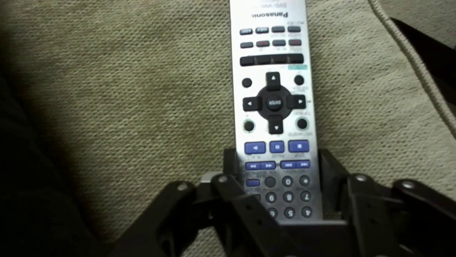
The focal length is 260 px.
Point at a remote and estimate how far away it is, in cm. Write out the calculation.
Position in the image: (274, 113)
Endpoints: (234, 114), (313, 108)
Apparent size = sqrt((313 - 234)^2 + (114 - 108)^2) = 79 px
True size: about 4.8 cm
Depth = focal length * true size / apparent size = 260 * 4.8 / 79 = 15.8 cm
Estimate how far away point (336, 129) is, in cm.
18.9
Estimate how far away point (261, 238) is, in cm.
7.8
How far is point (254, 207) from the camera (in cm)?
9.5
